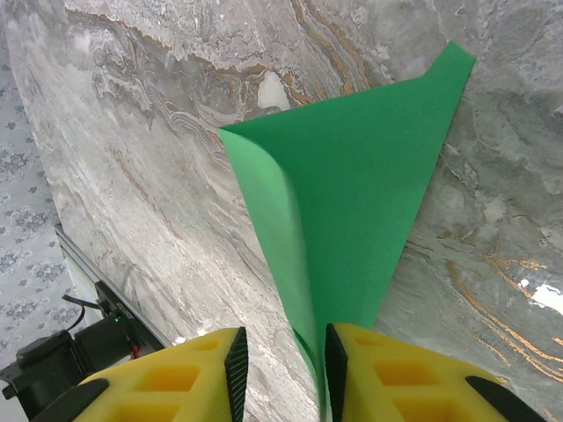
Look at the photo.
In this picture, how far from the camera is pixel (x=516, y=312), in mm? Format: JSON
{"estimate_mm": 118}
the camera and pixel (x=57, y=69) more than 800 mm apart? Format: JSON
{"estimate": false}
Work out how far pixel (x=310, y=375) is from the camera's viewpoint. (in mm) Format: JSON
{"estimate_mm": 219}
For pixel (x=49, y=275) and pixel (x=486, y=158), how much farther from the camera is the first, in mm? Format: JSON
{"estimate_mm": 581}
